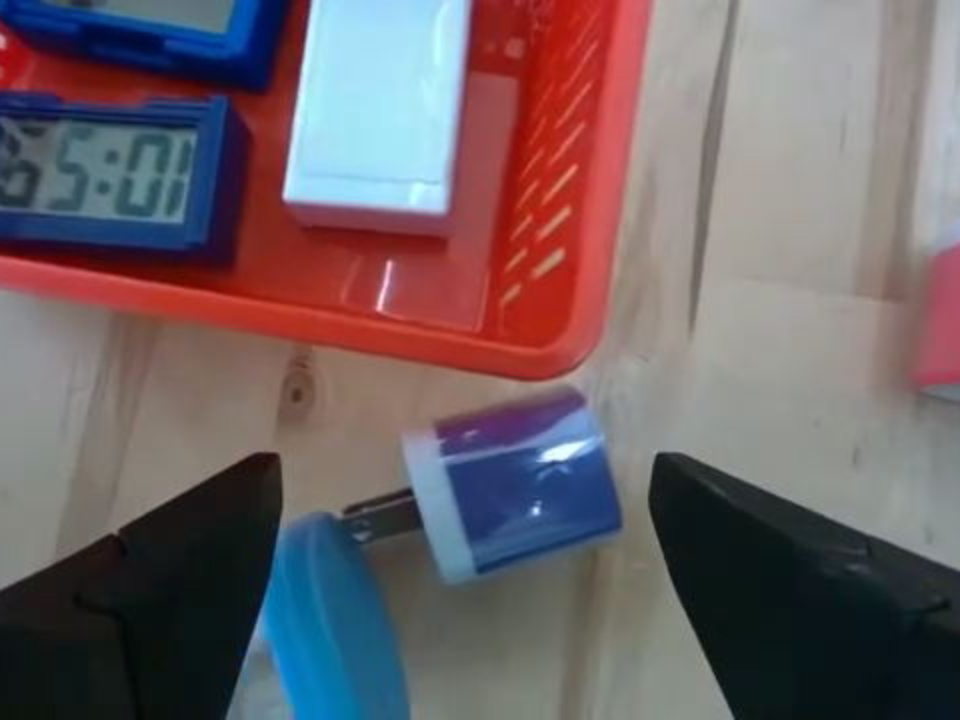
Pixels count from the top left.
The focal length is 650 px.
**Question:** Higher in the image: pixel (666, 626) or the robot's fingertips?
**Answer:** In the image, the robot's fingertips appear higher than pixel (666, 626).

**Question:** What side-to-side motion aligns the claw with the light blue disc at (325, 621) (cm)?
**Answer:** My estimate is 2.4 cm to the left.

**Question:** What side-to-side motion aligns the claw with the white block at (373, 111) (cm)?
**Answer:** My estimate is 1.9 cm to the left.

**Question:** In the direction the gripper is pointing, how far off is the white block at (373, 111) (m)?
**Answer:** 0.046 m more.

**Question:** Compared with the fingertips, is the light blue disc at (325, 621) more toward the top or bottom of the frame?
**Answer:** The light blue disc at (325, 621) is nearer the bottom of the frame than the fingertips.

